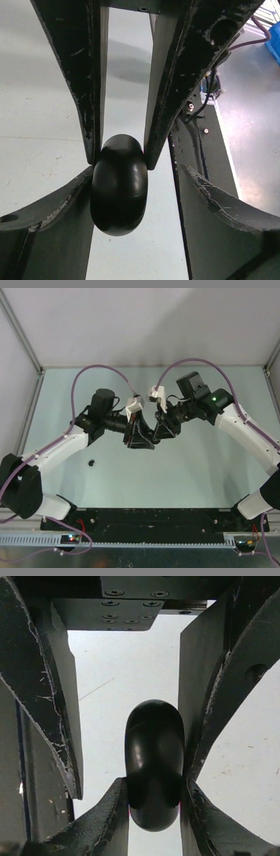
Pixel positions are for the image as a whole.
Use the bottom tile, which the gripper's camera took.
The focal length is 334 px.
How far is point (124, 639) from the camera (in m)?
0.41
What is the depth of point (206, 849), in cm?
7.4
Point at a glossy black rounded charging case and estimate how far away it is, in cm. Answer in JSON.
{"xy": [155, 763], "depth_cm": 12.9}
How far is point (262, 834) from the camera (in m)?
0.35
